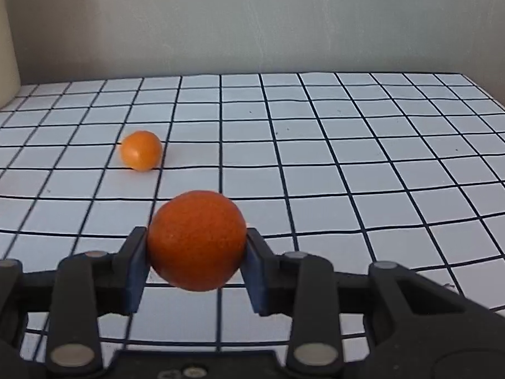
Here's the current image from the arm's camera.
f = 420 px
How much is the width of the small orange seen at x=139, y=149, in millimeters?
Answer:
~34mm
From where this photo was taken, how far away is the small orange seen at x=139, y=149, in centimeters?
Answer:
~31.7cm
